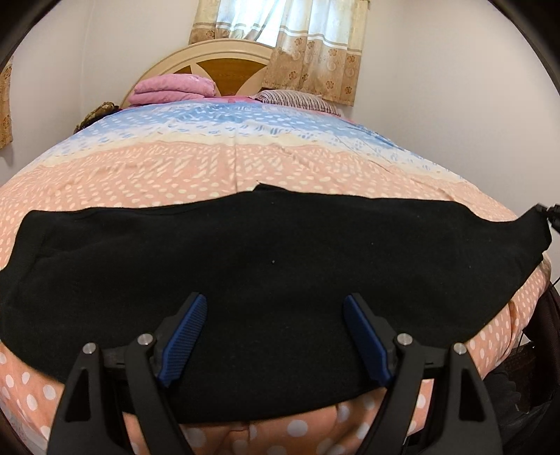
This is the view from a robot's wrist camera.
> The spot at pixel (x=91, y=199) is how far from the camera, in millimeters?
The spot at pixel (x=91, y=199) appears at a camera distance of 183 millimeters.
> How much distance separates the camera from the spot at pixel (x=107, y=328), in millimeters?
The distance between the lens and the spot at pixel (x=107, y=328) is 81 millimeters.
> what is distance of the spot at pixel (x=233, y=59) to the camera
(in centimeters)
The spot at pixel (x=233, y=59) lies at roughly 124.6 centimeters from the camera.
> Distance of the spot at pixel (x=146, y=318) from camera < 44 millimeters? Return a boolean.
False
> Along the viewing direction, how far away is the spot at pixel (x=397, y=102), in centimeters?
The distance from the camera to the spot at pixel (x=397, y=102) is 154.7 centimeters.
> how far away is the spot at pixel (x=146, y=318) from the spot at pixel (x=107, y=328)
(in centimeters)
distance from the spot at pixel (x=107, y=328) to the spot at pixel (x=146, y=318) is roughly 2.5 centimeters
